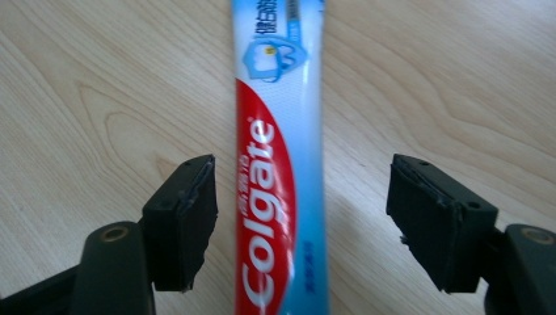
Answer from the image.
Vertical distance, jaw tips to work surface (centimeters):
3.7
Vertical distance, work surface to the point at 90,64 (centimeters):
0.0
